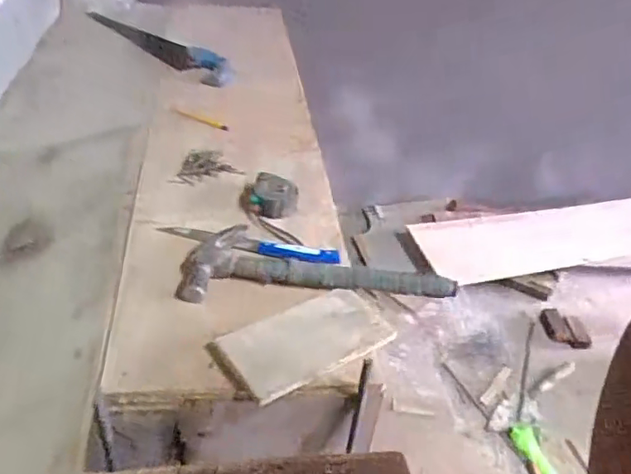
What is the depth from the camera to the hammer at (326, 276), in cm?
73.2
